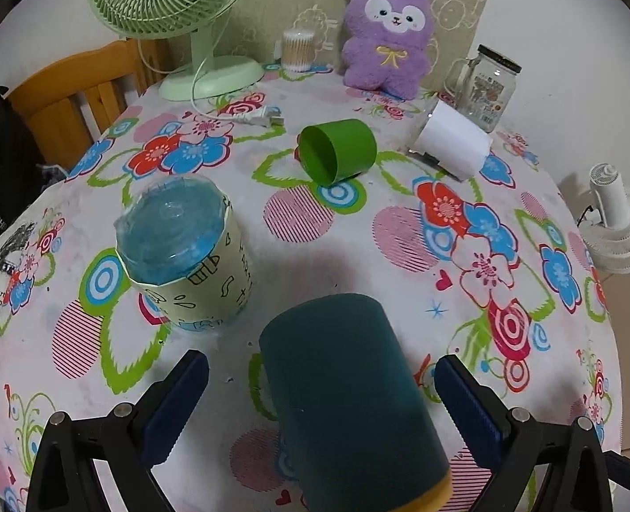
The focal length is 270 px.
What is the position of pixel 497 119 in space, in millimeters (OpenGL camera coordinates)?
(290, 226, -324)

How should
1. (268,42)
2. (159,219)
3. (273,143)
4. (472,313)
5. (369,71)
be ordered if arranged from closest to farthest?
(159,219) → (472,313) → (273,143) → (369,71) → (268,42)

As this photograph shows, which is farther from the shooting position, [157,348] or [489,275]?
[489,275]

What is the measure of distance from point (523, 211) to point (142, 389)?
403 mm

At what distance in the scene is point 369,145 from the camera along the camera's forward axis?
0.208m

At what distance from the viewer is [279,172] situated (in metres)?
0.234

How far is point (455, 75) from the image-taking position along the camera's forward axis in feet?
1.276

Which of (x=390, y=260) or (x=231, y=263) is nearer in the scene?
(x=231, y=263)

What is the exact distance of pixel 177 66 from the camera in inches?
15.76

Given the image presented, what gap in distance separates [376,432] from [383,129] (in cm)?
31.4

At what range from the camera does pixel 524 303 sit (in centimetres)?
18.5

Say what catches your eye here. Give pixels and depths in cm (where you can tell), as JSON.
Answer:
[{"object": "paper sleeve", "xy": [208, 290], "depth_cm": 11.8}, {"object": "green cup", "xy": [338, 150], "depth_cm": 19.3}, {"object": "dark teal cup", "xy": [352, 412], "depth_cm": 8.8}, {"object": "green fan", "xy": [174, 22]}, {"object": "white cup", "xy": [452, 146], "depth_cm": 22.6}]

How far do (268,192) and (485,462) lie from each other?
0.223m

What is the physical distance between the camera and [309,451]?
85 millimetres

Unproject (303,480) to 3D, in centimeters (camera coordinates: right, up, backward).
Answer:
(-0.5, -9.0, -8.3)

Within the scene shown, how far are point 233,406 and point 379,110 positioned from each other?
37.0cm

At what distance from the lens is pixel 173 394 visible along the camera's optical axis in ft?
0.250

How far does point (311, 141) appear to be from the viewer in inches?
8.76
